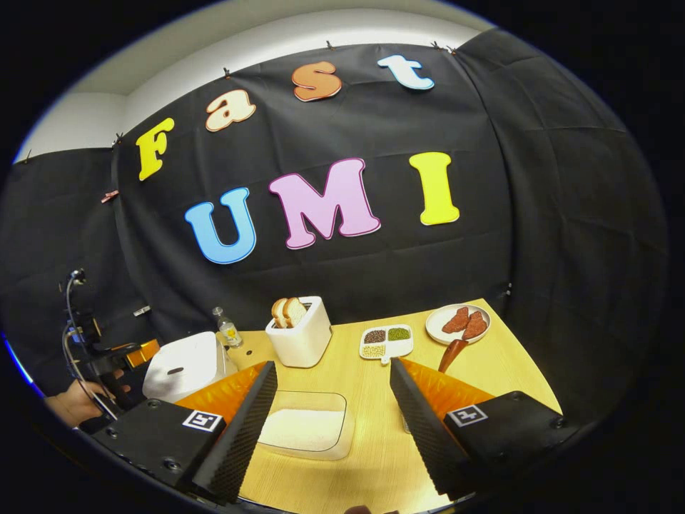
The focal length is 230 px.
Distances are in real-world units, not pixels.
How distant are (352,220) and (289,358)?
0.551 metres

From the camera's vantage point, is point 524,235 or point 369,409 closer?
point 369,409

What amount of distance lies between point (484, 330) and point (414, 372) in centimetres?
55.1

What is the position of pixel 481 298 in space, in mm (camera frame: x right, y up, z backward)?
(607, -195, -848)

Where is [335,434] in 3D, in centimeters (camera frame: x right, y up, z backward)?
(-0.8, -39.7, -32.3)

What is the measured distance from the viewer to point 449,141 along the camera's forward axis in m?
0.701

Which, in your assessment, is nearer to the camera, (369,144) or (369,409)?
(369,409)

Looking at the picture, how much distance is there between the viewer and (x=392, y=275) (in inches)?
33.09

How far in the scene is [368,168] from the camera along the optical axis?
0.747 metres

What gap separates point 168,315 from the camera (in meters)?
0.942

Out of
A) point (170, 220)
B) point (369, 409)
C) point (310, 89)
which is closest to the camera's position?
point (369, 409)

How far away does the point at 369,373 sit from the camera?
52.1cm

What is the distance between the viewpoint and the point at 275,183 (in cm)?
77.1

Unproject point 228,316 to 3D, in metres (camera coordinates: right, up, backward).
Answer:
(-0.520, -0.310, -0.930)

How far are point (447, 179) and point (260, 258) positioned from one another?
0.786m

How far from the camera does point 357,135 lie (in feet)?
2.354

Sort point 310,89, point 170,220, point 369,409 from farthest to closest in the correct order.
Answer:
point 170,220, point 310,89, point 369,409

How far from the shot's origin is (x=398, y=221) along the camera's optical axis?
0.790 metres

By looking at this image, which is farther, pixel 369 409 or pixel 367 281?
pixel 367 281

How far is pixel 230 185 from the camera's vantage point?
78.0cm

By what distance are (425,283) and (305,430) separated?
70.2cm

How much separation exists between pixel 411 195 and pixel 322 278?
0.474m

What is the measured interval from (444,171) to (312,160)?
1.579 ft
